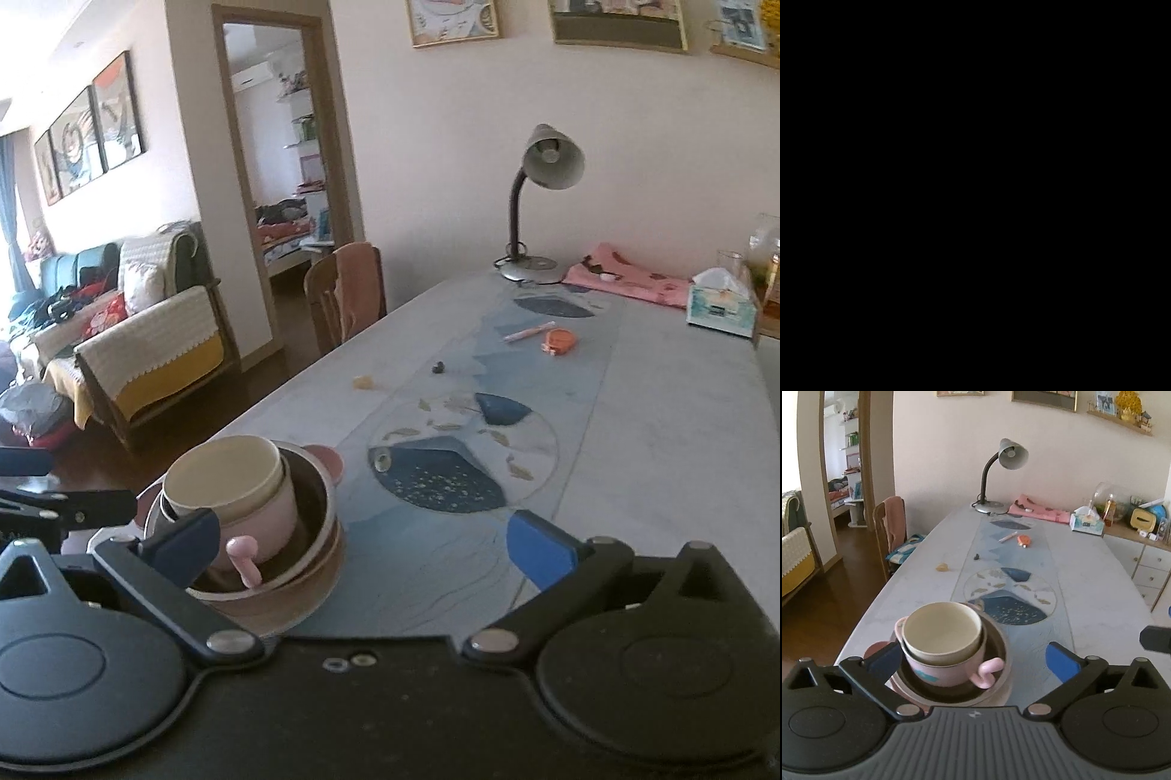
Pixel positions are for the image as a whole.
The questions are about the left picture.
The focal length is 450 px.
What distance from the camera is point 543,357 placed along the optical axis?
29.13 inches

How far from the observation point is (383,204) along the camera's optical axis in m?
1.486

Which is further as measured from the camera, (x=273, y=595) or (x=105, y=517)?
(x=273, y=595)

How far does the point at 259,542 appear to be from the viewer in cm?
33.9

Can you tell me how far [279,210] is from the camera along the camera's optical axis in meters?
4.116

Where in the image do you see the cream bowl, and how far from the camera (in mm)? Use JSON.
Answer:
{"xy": [224, 483], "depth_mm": 365}

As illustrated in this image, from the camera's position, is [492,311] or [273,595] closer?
[273,595]

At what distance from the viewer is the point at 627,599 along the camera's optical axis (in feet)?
0.245

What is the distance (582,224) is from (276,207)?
366.4 cm

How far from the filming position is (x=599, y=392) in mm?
631

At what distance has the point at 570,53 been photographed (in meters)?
0.900

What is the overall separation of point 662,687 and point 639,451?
21.68 inches

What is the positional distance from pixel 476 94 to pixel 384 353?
3.020 ft

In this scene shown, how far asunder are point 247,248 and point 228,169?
0.468 meters

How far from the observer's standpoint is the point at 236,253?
2272mm

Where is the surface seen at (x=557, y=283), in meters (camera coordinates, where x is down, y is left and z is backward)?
(-0.273, -0.430, -1.061)

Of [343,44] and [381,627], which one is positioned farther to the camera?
[343,44]

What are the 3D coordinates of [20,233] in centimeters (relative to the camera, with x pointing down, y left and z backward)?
(-170.8, 380.3, -323.6)
